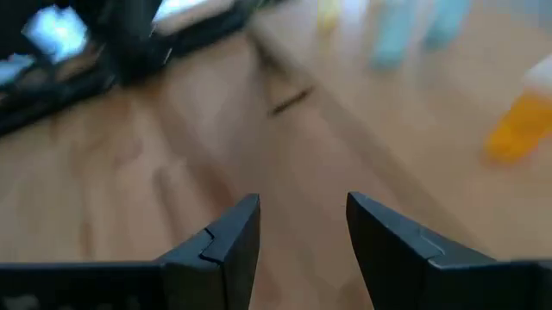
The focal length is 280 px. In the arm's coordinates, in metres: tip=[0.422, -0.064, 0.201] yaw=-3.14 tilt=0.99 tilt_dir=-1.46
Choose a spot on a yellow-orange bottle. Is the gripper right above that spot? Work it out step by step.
Yellow-orange bottle: pixel (526, 123)
Going straight down, the gripper lands at: (325, 295)
Offset right in the picture ~ 0.122 m
Offset up in the picture ~ 0.058 m
Picture right, in the arm's axes = (cos(yaw), sin(yaw)) = (cos(-3.14), sin(-3.14)) = (-1.000, -0.002)
Picture up, in the arm's axes = (-sin(yaw), cos(yaw)) = (0.002, -1.000)
Move = offset right * picture right + offset up * picture up = 0.122 * (-1.000, -0.002) + 0.058 * (0.002, -1.000) = (-0.122, -0.058) m
Target = tip + move = (0.422, -0.064) + (-0.122, -0.058) = (0.300, -0.122) m
Length of the move = sqrt((-0.122)**2 + (-0.058)**2) = 0.135 m
Lined up (within 0.02 m)? 0.135 >= 0.02, so no
